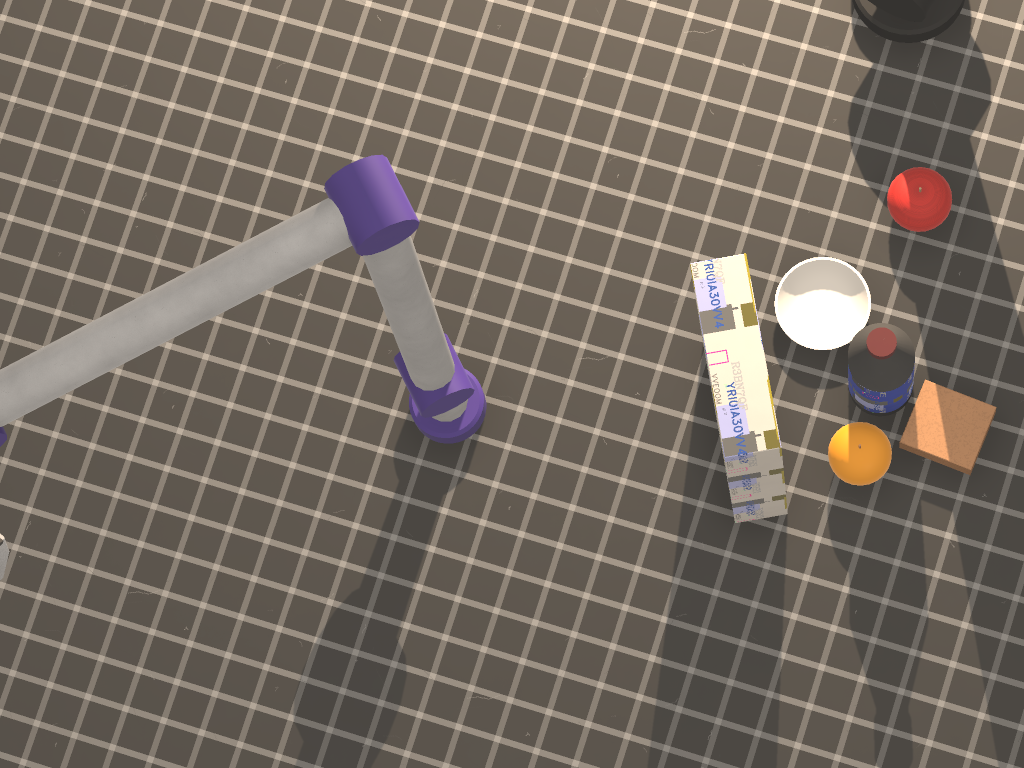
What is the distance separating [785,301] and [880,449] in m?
0.200

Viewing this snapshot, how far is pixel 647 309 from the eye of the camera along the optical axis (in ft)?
12.994

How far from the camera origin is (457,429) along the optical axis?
3.913 meters

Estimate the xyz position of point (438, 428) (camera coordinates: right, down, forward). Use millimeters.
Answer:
(-77, 46, 3915)

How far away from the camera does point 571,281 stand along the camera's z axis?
3975 millimetres

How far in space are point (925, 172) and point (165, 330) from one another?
38.42 inches

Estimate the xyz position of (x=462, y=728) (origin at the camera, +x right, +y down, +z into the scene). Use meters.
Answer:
(-0.051, 0.356, 3.875)

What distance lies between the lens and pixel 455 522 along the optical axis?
3926 mm

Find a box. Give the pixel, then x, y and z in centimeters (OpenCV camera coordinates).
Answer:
[947,427], at (45.0, 4.5, 387.5)

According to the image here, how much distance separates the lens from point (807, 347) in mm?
3912

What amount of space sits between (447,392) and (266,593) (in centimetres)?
32.2

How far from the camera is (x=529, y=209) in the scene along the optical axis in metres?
3.998

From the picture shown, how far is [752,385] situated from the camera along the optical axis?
3602 millimetres

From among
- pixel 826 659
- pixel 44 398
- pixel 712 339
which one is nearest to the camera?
pixel 44 398

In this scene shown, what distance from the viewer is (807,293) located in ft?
12.943

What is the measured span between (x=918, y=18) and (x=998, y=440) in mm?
448

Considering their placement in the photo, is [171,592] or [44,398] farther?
[171,592]

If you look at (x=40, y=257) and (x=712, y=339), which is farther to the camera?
(x=40, y=257)
